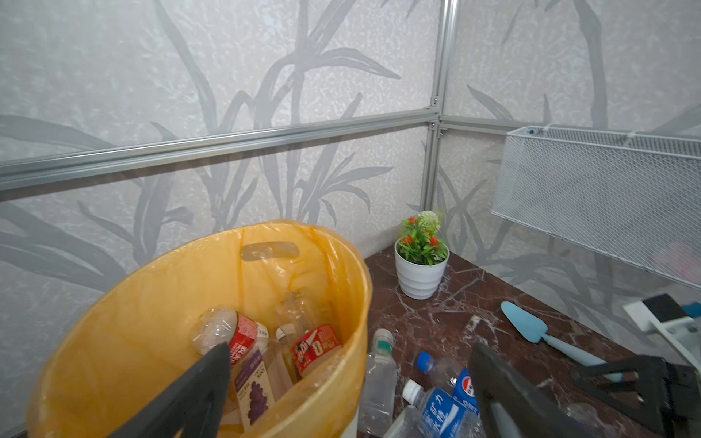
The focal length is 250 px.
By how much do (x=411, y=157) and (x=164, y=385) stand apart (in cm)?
73.8

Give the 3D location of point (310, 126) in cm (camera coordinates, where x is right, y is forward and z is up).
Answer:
(-8.1, 51.4, 17.9)

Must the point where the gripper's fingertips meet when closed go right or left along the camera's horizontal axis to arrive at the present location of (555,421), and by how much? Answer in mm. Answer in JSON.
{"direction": "right", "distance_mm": 50}

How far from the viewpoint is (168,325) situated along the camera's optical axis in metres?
0.30

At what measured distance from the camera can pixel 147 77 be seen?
1.248ft

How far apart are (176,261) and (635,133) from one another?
75.1 cm

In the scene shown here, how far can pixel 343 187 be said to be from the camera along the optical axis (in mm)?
670

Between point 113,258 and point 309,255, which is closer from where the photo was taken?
point 309,255

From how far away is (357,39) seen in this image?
550 millimetres

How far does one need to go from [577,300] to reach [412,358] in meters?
0.44

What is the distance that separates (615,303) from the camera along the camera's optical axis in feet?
1.76

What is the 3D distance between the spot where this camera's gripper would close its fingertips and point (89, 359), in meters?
0.26

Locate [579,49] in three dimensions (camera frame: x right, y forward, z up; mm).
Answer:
(450, 479, 307)

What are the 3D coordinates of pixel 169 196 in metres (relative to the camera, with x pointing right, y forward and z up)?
(-0.329, 0.450, 0.036)

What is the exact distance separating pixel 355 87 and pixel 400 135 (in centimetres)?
20.1

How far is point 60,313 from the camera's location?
41.5cm

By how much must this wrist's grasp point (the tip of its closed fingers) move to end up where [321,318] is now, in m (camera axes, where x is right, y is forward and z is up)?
(-0.042, 0.289, -0.095)

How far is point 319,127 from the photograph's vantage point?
1.732 ft

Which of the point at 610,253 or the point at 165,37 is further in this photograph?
the point at 610,253

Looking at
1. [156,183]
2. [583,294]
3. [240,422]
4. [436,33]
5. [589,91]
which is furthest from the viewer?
[436,33]

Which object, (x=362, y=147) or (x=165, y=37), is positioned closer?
(x=165, y=37)

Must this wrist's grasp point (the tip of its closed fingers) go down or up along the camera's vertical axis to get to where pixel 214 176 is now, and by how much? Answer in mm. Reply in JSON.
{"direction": "up", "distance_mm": 127}

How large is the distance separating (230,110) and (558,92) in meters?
0.67

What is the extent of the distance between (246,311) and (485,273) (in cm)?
63.0

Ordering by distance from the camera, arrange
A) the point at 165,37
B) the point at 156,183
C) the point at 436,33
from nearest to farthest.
1. the point at 165,37
2. the point at 156,183
3. the point at 436,33

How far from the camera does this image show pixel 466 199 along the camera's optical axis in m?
0.77

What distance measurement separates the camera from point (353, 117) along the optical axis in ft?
1.95
